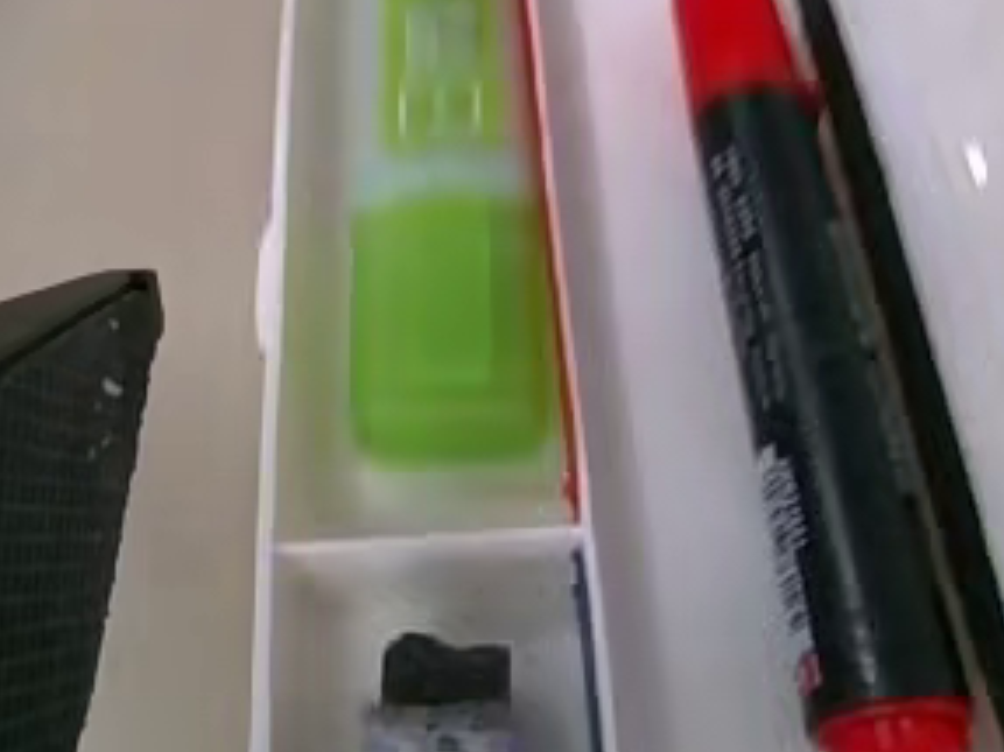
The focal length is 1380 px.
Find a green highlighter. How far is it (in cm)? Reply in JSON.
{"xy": [449, 243], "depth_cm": 18.4}
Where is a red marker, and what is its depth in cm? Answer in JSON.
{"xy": [876, 662], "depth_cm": 15.4}
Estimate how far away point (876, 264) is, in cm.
19.1
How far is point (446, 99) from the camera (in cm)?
20.2
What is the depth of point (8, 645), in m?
0.073
